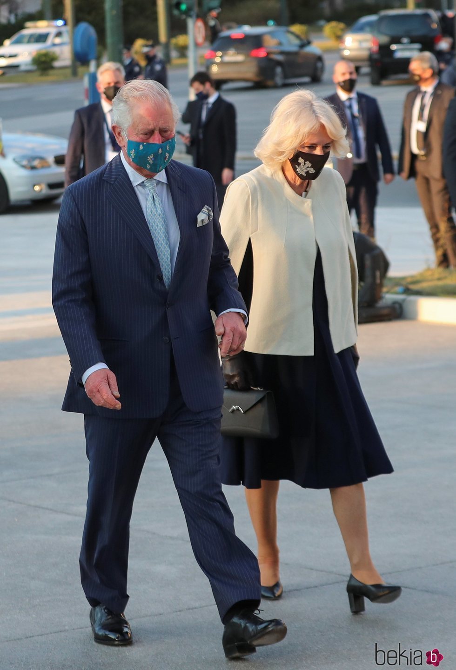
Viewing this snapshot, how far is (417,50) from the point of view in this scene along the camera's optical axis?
3500 cm

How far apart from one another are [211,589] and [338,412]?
0.84 meters

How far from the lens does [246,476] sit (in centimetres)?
457

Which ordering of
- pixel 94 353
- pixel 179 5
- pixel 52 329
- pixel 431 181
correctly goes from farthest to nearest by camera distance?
pixel 179 5
pixel 431 181
pixel 52 329
pixel 94 353

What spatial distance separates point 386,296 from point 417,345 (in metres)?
1.25

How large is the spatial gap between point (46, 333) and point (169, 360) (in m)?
5.87

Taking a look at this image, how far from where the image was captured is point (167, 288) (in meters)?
4.01

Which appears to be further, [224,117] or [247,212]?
[224,117]

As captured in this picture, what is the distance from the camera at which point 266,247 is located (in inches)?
178

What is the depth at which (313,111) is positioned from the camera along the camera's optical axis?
4398 mm

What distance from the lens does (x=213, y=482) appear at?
405 centimetres

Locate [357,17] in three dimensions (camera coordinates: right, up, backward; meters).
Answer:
(6.98, 17.09, -68.31)

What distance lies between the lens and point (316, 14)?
233 ft

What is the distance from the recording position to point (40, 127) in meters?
30.4

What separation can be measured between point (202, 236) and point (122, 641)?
1.36 m

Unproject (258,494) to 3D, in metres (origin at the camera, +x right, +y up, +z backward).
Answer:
(0.11, -0.59, -4.66)

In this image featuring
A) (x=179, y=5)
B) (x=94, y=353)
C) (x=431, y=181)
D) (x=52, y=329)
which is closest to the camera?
(x=94, y=353)

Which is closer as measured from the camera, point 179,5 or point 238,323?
point 238,323

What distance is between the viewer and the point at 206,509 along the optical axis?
4.02m

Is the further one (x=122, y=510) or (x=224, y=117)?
(x=224, y=117)

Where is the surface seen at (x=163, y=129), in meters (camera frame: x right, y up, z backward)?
(-0.20, 0.64, -3.97)

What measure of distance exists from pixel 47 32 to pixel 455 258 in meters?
44.0

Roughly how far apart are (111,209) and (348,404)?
114 cm
